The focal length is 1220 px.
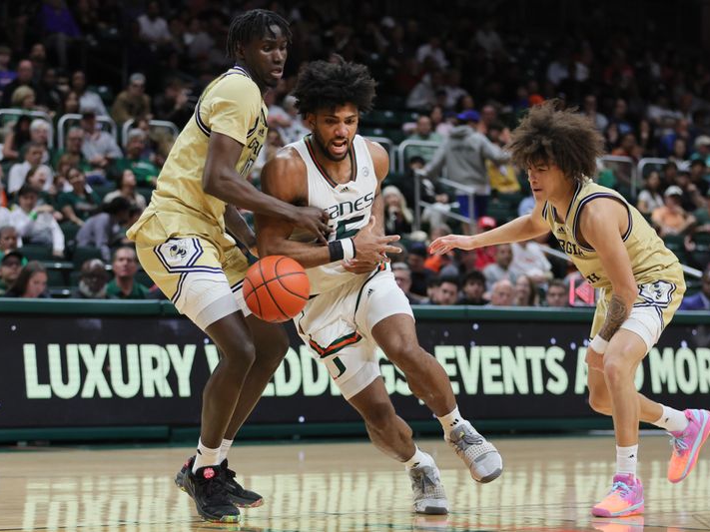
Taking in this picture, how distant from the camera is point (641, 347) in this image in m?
6.55

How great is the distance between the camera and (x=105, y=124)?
53.8 ft

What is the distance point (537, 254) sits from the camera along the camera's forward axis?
15.7 metres

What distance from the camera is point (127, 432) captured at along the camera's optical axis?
418 inches

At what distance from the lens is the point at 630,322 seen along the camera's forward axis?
21.7 feet

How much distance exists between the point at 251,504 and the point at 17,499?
56.3 inches

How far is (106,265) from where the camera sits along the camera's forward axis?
13.0 m

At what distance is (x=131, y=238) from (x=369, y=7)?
58.8ft

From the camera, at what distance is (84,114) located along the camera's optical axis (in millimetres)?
15434

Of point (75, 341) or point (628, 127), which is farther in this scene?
point (628, 127)

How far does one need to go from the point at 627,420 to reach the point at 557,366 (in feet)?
20.3

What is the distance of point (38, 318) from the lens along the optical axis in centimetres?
1029

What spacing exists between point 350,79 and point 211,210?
37.8 inches

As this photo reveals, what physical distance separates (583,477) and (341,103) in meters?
3.57

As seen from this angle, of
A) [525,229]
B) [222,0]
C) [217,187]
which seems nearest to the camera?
[217,187]

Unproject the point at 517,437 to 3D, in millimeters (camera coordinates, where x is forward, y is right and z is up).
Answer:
(12240, 1630, -1720)

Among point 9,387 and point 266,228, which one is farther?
point 9,387

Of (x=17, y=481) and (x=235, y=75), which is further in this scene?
(x=17, y=481)

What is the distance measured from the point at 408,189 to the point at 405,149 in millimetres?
1624

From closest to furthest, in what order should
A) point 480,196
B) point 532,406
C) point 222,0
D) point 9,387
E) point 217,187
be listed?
point 217,187 < point 9,387 < point 532,406 < point 480,196 < point 222,0

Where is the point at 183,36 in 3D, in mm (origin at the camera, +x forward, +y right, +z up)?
(19691, -2765, 3698)

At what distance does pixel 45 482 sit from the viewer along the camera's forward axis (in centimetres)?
769

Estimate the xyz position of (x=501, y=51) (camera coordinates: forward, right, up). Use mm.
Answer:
(23856, 2864, 4189)
